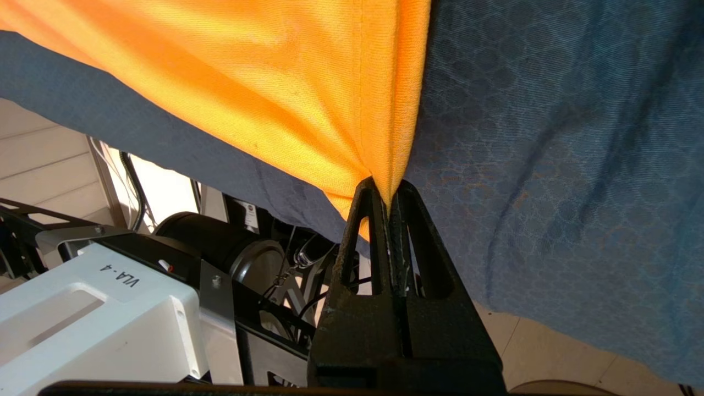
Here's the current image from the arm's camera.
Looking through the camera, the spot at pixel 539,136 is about 0.116 m away.
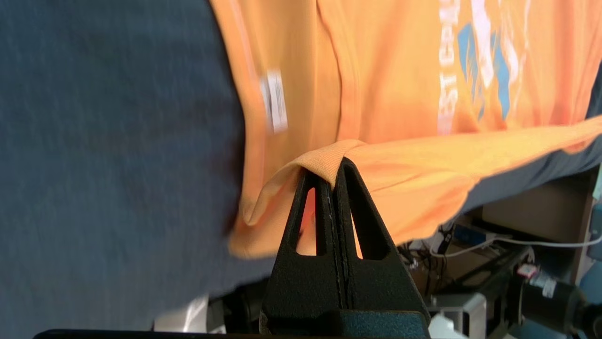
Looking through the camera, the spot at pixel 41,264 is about 0.114 m away.
